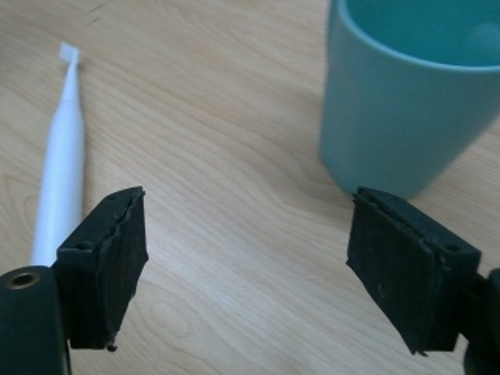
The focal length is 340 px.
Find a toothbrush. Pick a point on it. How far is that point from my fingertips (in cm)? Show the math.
Where the fingertips would meet: pixel (245, 207), depth: about 11.2 cm
Toothbrush: pixel (61, 192), depth: about 20.3 cm
Forward = object depth - fingertip depth = 20.3 - 11.2 = 9.1 cm
Right of the fingertips: about -10.3 cm
Down from the fingertips: about -0.3 cm
Distance = sqrt(forward^2 + right^2 + down^2) = sqrt(9.1^2 + (-10.3)^2 + (-0.3)^2) = 13.7 cm
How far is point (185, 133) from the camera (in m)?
0.251
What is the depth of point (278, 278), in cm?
18.4
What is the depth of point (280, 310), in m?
0.175
